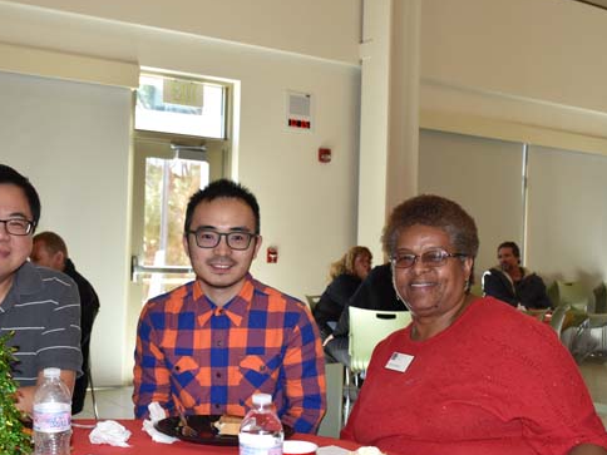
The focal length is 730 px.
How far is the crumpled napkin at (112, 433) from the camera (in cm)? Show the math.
Edges: (90, 432), (130, 436)
Physical size ≈ 10.4 cm
Size in pixels = √((130 - 90)² + (436 - 432)²) = 40 px
Distance from the camera = focal length × physical size / size in pixels = 730 × 10.4 / 40 = 189.8 cm
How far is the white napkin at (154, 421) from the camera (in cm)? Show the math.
Edges: (151, 402), (170, 444)
Physical size ≈ 12.2 cm
Size in pixels = √((170 - 151)² + (444 - 402)²) = 46 px
Distance from the camera = focal length × physical size / size in pixels = 730 × 12.2 / 46 = 193.6 cm
